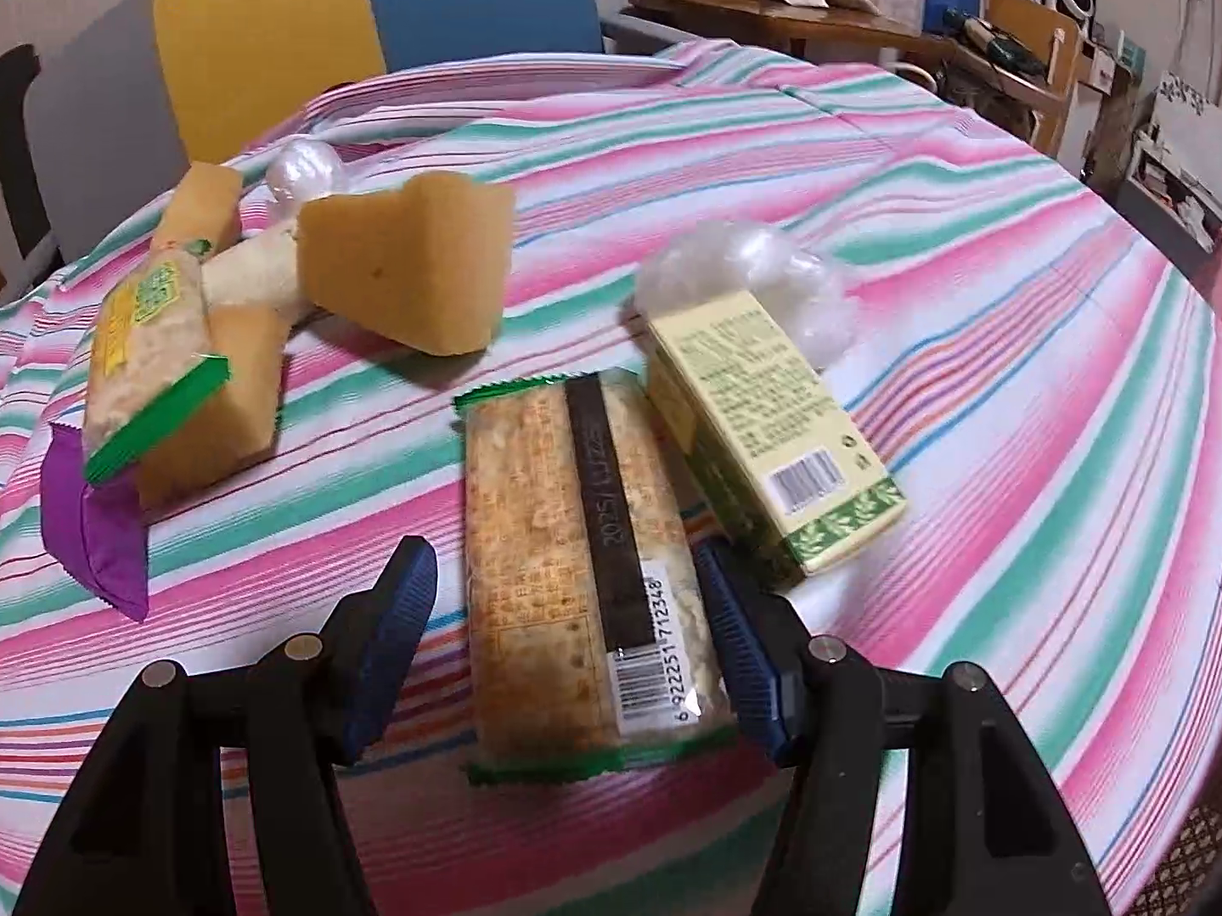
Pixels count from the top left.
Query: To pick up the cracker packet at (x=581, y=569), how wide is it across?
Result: 5.1 cm wide.
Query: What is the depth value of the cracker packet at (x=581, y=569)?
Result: Close to 10.8 cm.
